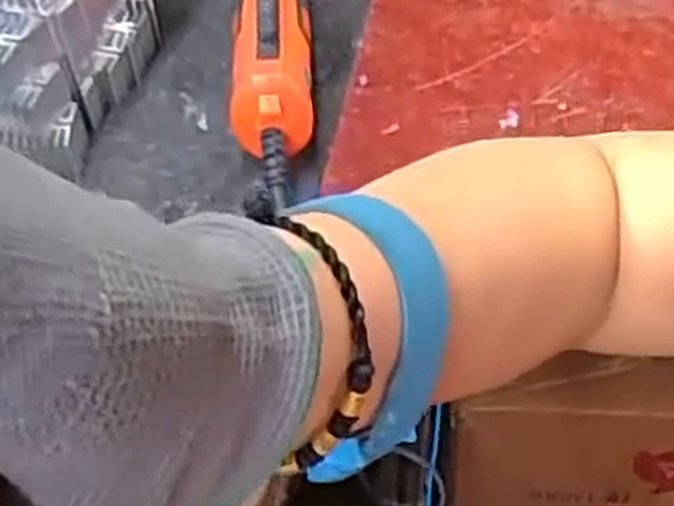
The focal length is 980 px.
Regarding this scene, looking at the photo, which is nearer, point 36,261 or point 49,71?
point 36,261

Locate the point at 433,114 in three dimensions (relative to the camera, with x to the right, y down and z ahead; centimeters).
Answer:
(5.4, -7.6, 53.8)

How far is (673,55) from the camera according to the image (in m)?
0.57

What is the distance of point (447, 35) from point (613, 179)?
0.957 feet

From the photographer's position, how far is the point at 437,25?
1.948 ft

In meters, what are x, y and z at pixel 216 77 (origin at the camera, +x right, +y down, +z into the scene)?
(-0.067, -0.101, 0.588)

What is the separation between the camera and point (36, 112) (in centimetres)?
51.2

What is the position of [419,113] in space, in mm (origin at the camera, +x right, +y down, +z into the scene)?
(46, -77, 539)

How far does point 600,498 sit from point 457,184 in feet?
2.41

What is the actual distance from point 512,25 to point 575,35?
3.9 cm

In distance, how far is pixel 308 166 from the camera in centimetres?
53.0

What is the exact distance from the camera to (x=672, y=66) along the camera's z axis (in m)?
0.57

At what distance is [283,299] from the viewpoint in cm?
18.3

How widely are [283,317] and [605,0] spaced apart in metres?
0.50

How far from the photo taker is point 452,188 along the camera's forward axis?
0.27m

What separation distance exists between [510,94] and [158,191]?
0.650ft

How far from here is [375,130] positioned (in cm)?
53.2

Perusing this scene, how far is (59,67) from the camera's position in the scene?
1.678 feet

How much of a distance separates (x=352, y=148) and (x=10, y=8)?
175mm
